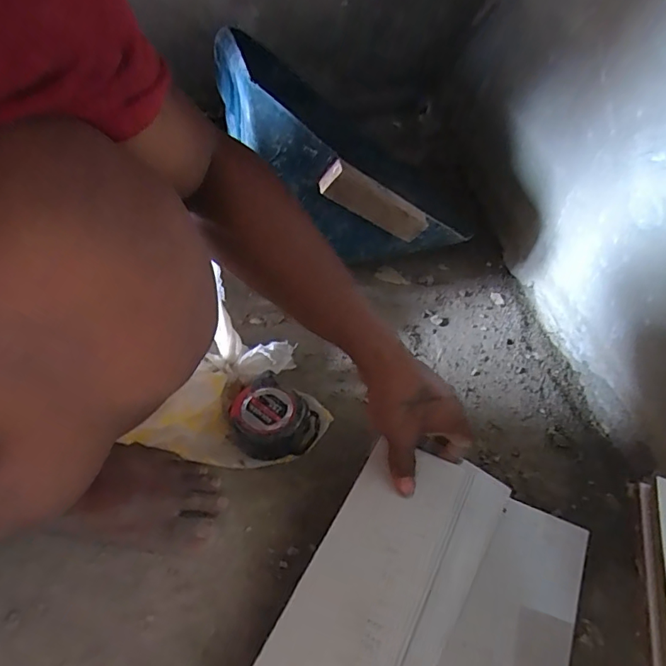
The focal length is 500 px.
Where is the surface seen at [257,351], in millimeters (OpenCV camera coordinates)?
(-84, 21, 552)

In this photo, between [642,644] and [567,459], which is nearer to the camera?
[642,644]

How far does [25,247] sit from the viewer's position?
0.14 m

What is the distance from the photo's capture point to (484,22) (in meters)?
0.75

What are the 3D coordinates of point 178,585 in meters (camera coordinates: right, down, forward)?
(-0.132, 0.216, 0.428)

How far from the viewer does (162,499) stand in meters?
0.45

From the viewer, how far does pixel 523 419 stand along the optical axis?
0.56m

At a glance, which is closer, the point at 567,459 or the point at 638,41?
the point at 638,41

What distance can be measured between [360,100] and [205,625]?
0.95 m

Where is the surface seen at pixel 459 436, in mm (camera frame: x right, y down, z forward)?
(103, 84, 403)

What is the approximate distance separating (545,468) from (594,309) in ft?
0.61

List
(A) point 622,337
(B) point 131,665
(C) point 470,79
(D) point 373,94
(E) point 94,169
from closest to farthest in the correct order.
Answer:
(E) point 94,169, (B) point 131,665, (A) point 622,337, (C) point 470,79, (D) point 373,94

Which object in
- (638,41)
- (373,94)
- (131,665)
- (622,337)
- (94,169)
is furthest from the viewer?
(373,94)

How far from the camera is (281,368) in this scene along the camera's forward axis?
1.852 ft

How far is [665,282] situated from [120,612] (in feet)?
1.81

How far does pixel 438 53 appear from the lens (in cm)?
86.9

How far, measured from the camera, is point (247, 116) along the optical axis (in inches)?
20.81

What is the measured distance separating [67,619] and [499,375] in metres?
0.50

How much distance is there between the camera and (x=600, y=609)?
42.7cm

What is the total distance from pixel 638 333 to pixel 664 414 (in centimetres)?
8.0

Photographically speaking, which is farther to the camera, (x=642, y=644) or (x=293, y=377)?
(x=293, y=377)

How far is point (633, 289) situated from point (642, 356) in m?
0.07

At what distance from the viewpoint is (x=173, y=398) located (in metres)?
0.47
